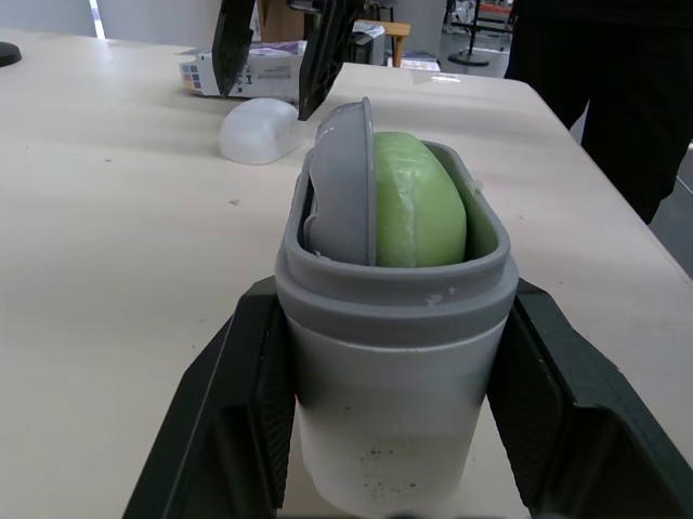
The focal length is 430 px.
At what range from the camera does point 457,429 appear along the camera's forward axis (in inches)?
3.22

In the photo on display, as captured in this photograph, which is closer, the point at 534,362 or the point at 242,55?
the point at 534,362

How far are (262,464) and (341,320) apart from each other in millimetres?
25

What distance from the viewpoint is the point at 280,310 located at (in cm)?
7.7

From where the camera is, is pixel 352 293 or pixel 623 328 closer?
pixel 352 293

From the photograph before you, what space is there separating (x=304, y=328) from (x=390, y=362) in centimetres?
1.5

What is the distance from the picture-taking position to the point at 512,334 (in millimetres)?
74

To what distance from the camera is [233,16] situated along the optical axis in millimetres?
274

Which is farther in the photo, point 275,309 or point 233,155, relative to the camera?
point 233,155

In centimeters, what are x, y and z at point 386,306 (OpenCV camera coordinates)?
(0.6, 0.7, 6.4)

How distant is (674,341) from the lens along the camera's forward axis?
0.591ft

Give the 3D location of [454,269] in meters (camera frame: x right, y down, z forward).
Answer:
(0.015, 0.002, 0.063)

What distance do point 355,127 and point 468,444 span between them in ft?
0.227

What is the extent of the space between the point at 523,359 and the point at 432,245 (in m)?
0.024

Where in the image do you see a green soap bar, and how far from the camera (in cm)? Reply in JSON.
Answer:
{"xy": [417, 205], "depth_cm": 7.1}

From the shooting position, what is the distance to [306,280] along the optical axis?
0.067 m

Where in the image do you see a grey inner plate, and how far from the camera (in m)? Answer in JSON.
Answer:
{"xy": [341, 183], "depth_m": 0.068}

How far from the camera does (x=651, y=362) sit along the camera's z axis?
16.8cm

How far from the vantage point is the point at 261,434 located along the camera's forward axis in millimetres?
62
